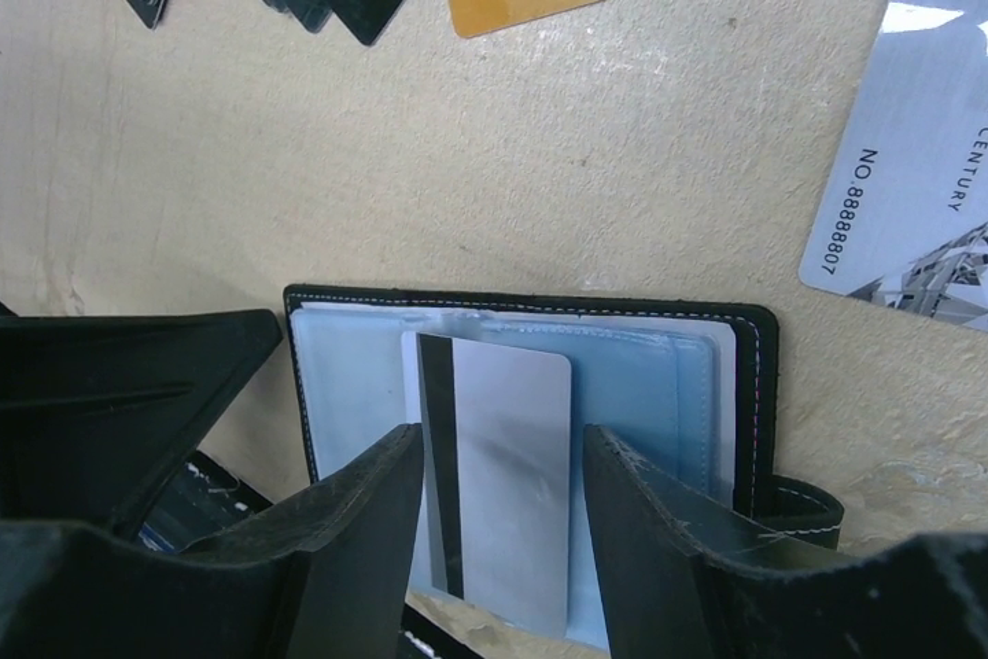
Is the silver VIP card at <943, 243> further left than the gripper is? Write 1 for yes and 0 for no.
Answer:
0
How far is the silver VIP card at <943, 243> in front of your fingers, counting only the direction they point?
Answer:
0.6 cm
